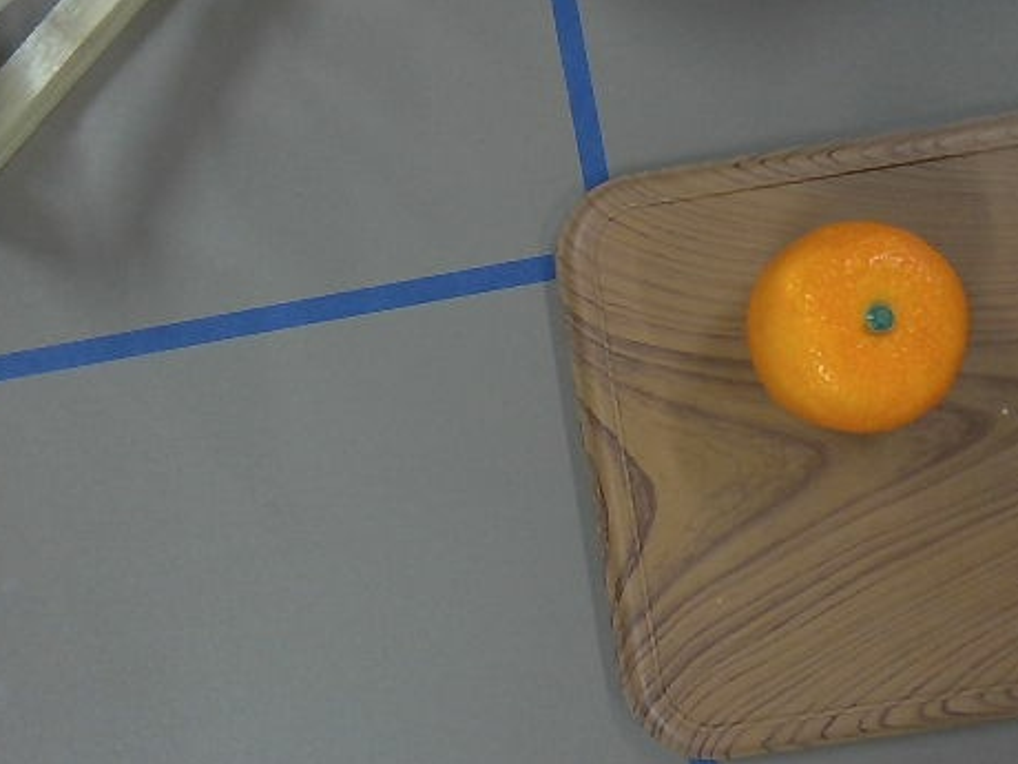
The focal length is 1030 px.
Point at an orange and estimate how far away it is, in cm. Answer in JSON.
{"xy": [859, 313], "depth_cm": 33.0}
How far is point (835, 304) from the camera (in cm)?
33.2
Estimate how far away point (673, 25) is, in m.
0.406
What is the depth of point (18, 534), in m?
0.403
